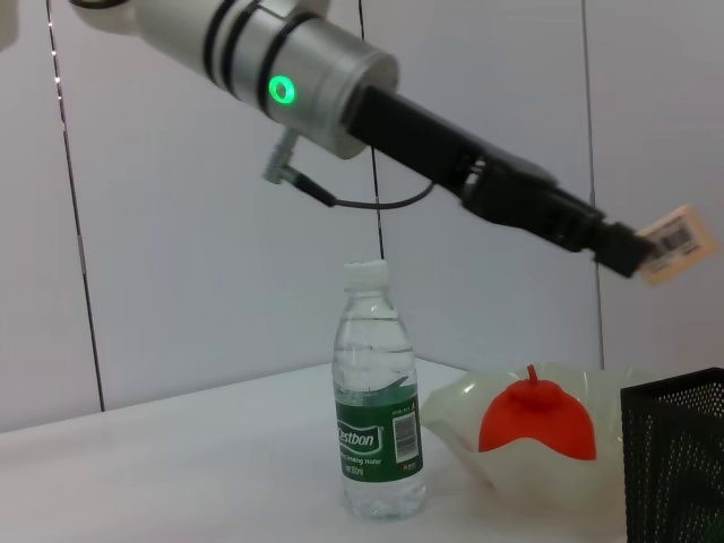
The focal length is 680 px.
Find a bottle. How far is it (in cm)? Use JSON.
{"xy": [373, 367], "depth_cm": 46.4}
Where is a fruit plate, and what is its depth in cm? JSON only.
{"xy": [526, 472], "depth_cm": 44.3}
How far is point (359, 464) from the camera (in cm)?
46.8
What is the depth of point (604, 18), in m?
0.606
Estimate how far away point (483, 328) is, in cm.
81.5
